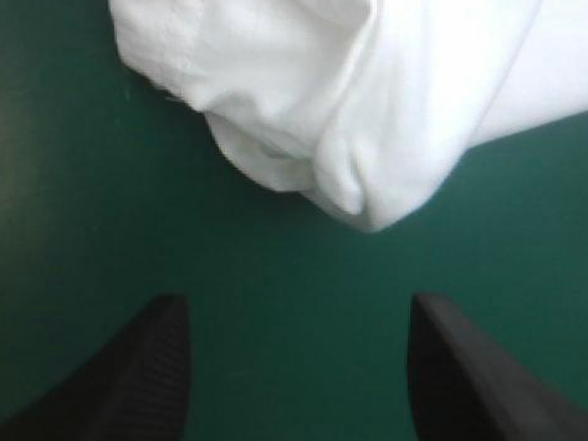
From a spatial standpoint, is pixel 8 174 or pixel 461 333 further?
pixel 8 174

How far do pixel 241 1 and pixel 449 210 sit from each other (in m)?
0.092

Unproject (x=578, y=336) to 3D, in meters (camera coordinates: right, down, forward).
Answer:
(0.097, 0.039, 0.214)

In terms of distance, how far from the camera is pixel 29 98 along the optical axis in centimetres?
16.5

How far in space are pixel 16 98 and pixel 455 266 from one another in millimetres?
139

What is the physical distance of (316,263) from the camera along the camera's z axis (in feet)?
0.632

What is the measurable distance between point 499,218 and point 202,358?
0.103 metres

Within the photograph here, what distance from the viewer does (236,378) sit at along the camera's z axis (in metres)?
0.202

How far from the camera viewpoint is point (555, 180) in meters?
0.192

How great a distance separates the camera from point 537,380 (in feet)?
0.288

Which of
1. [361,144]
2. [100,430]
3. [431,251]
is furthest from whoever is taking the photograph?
[431,251]

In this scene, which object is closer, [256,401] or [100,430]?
[100,430]

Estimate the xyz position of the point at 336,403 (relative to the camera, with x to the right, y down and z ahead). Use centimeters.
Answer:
(1.4, 6.1, 21.1)

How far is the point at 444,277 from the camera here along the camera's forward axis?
199 millimetres

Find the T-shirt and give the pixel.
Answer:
[403,32]

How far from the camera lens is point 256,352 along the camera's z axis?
0.657 feet

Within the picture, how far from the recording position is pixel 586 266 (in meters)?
0.204

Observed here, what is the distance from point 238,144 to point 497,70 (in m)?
0.072
